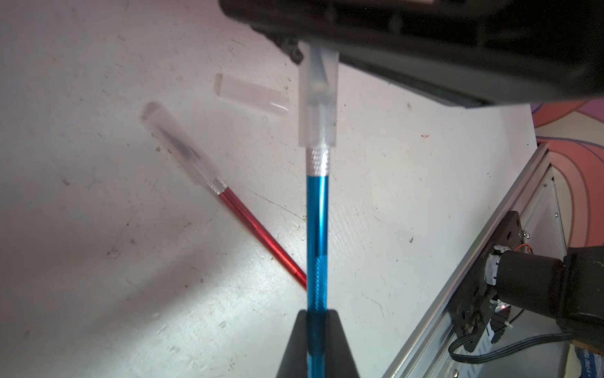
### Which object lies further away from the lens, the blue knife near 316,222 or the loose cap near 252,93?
the loose cap

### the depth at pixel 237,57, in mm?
143 millimetres

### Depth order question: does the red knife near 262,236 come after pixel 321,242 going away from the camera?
yes

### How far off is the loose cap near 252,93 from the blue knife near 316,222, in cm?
9.7 centimetres

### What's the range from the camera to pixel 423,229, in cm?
23.0 centimetres

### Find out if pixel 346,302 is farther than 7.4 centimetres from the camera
yes

